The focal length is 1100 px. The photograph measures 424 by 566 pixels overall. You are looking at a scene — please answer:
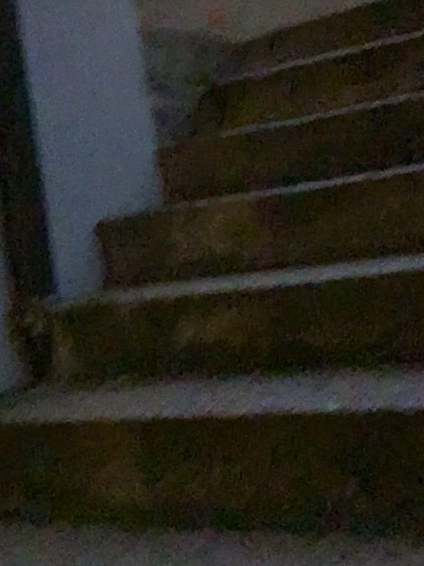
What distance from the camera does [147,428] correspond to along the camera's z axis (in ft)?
6.29

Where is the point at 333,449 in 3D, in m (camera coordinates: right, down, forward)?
(0.18, 0.25, 1.70)

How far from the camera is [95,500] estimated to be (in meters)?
1.92

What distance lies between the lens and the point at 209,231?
252cm

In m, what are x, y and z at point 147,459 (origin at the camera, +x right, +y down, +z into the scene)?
(-0.11, 0.30, 1.89)

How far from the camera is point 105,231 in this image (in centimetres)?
266

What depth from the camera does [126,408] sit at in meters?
2.04

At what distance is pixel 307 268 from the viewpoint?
85.4 inches

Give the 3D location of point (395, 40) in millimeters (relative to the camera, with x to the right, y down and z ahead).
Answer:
(494, -654, 2980)

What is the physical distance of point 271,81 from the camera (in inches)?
124

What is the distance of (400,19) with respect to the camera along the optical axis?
3054 mm

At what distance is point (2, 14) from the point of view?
8.08 ft
